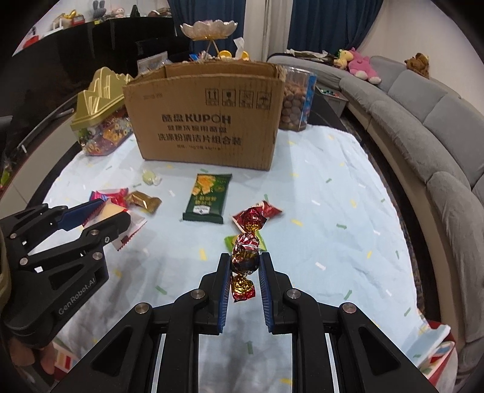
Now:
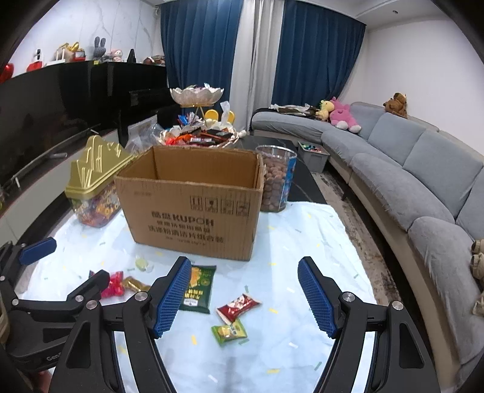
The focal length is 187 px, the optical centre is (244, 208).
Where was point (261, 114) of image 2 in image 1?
[277, 58]
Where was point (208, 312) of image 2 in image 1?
[221, 221]
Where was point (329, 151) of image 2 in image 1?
[348, 97]
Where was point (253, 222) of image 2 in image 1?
[275, 118]
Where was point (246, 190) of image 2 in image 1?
[267, 78]
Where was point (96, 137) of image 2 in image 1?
[104, 69]
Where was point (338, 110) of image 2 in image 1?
[357, 60]
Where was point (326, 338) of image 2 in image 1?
[358, 261]
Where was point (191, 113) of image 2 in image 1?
[203, 52]
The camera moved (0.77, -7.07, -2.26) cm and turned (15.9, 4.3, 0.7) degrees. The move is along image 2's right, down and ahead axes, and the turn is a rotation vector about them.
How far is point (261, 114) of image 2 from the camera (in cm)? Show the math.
Same point in image 1: (277, 58)
Lens distortion: too large to triangulate
Estimated depth ~ 182.2 cm
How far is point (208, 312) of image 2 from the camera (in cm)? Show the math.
Same point in image 1: (221, 221)
Lens distortion: too large to triangulate
Estimated depth ~ 23.2 cm
